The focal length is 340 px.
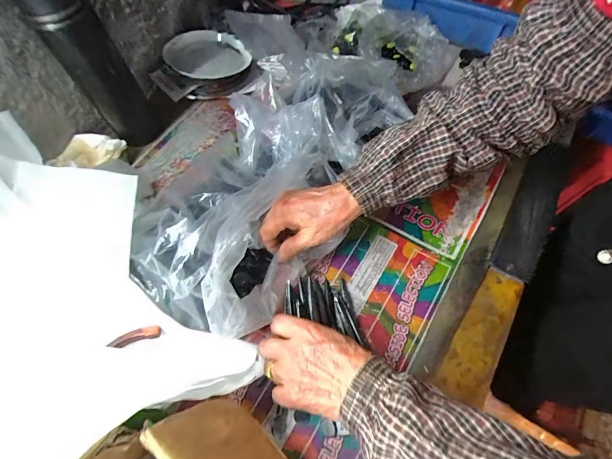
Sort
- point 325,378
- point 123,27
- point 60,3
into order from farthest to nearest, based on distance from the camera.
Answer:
point 123,27, point 60,3, point 325,378

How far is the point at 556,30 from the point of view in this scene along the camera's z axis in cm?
26.3

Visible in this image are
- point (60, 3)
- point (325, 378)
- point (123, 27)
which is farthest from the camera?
point (123, 27)

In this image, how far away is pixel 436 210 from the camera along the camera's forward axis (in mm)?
457

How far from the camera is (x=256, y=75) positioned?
1.840 feet

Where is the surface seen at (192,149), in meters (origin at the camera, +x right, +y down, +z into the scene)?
(-0.175, -0.124, 0.519)

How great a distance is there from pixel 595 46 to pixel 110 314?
1.709ft

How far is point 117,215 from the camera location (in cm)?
37.1

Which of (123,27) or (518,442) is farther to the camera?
(123,27)

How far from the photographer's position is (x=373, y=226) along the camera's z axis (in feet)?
1.47

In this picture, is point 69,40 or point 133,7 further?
point 133,7

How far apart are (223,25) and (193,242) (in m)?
0.48

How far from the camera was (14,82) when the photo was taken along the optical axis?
0.42 meters

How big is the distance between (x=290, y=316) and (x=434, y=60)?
477 mm

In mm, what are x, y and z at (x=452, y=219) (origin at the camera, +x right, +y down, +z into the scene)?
(197, -14, 452)

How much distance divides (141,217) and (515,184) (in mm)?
499

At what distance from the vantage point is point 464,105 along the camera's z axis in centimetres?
31.7

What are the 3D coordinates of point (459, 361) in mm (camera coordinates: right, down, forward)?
(172, 148, 377)

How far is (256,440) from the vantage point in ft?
0.95

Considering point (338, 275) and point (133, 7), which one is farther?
point (133, 7)

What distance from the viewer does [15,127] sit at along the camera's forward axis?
418 mm

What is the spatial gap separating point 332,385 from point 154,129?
1.556 feet

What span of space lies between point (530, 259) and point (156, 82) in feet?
2.00
